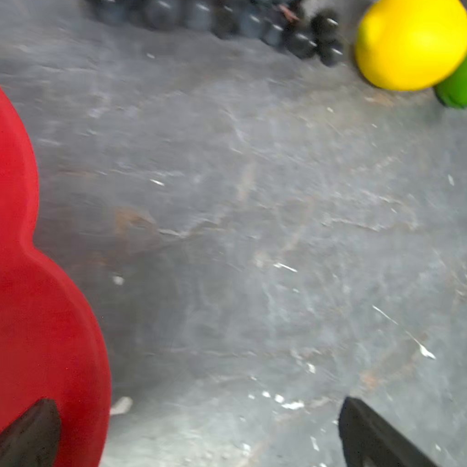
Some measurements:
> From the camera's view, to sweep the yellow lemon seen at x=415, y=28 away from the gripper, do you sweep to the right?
yes
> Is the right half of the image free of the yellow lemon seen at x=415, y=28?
no
